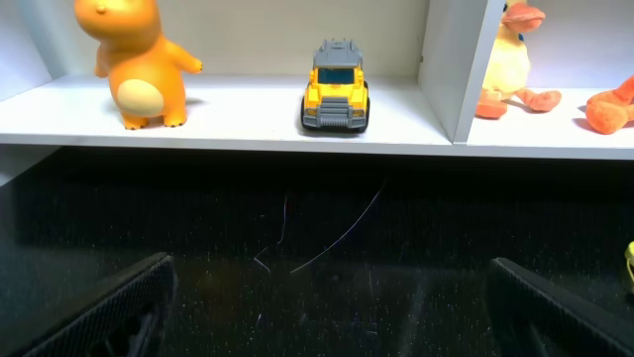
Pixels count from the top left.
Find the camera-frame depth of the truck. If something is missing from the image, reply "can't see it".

28.4 centimetres

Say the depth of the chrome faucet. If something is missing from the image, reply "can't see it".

can't see it

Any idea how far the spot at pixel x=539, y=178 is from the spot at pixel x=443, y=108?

19.4 centimetres

